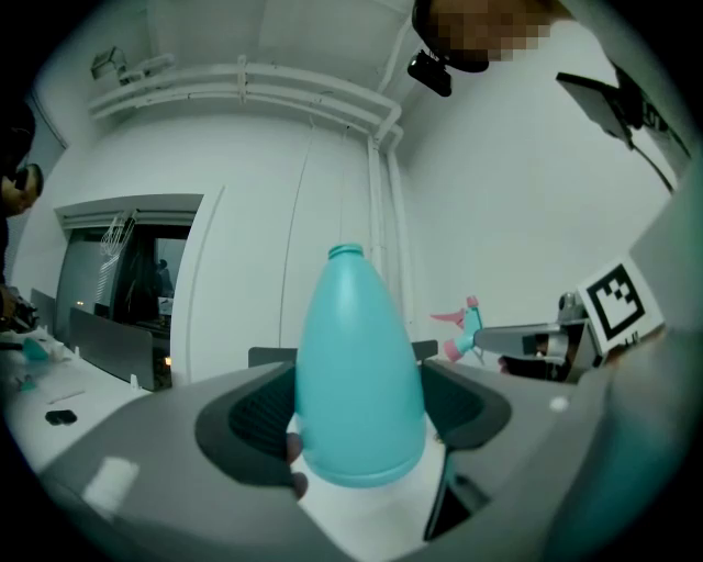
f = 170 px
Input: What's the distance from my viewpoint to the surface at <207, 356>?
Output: 575 mm
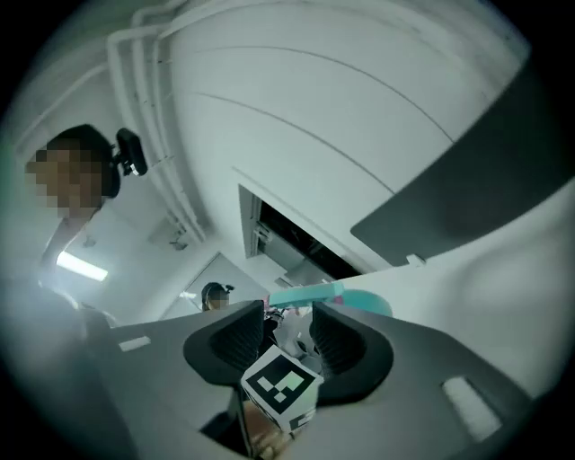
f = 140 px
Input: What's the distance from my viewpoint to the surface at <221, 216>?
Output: 1792 mm
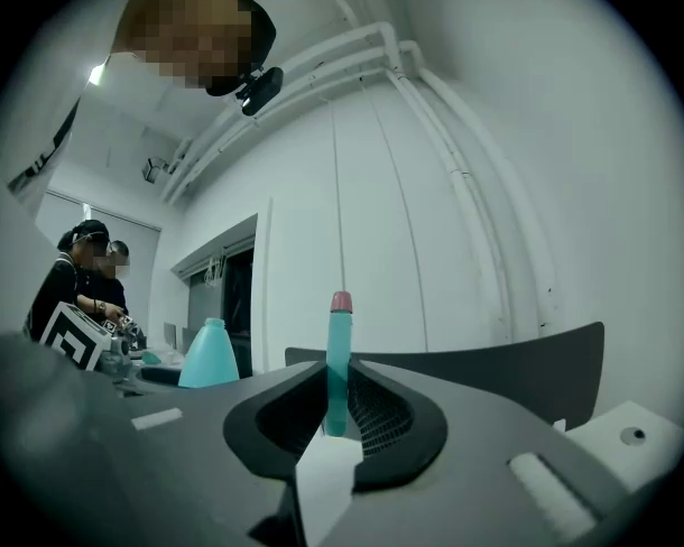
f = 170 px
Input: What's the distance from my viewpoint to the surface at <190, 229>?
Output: 1637 mm
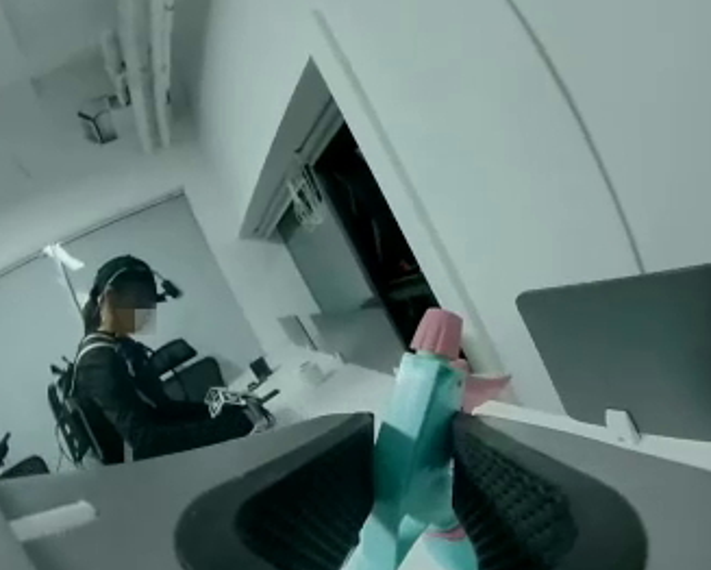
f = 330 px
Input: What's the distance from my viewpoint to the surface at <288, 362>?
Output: 2022 mm
